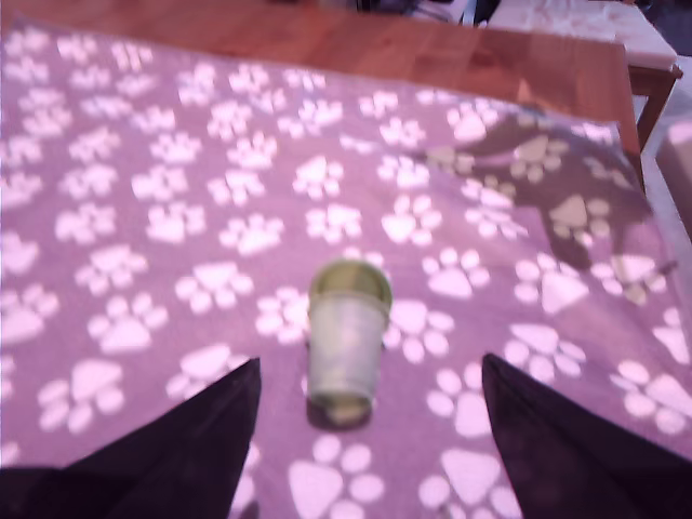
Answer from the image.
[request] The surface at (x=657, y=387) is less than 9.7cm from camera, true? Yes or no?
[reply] no
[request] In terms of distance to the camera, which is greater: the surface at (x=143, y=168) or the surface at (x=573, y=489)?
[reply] the surface at (x=143, y=168)
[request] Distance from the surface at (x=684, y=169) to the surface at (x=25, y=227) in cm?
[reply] approximately 37.9cm
